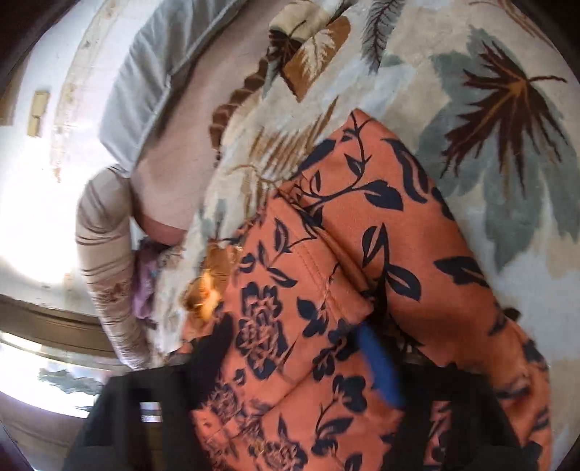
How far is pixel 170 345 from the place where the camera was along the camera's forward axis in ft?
1.496

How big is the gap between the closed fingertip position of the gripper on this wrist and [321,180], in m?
0.084

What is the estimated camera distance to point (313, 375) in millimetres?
118

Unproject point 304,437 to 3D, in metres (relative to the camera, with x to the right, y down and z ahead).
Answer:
(0.007, 0.118, 0.109)

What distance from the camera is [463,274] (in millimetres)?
69

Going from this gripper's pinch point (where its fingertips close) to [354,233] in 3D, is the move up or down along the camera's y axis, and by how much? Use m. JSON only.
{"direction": "up", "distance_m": 0.047}

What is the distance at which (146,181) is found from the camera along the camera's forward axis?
388mm

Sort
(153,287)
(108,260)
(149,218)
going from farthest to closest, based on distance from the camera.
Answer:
(153,287) → (149,218) → (108,260)

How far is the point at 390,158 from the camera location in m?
0.098

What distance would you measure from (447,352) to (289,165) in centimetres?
19.6

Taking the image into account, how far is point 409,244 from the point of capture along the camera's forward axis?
0.293ft

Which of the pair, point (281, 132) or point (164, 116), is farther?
point (164, 116)

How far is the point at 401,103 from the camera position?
0.380 ft

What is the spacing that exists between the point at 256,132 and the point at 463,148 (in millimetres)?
261

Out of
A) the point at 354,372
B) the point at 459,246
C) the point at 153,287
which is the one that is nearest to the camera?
the point at 459,246

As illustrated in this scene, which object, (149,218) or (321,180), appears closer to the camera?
(321,180)

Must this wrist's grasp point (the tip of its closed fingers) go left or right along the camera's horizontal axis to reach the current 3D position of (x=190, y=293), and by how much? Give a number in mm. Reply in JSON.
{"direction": "left", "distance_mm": 146}

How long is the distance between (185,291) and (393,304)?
0.953 ft

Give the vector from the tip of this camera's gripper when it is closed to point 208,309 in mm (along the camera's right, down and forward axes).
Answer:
(-109, 33, 133)

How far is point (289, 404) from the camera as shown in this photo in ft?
0.414

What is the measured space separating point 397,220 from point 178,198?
17.61 inches

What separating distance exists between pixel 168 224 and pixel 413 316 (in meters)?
0.515

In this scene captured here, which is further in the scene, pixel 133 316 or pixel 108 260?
pixel 133 316

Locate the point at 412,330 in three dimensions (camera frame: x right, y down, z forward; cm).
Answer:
(5.2, 3.3, 8.4)

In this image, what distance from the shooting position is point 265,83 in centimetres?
25.8

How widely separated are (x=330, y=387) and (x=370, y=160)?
12.5 cm

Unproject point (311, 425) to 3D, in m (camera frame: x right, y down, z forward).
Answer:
(0.011, 0.105, 0.108)
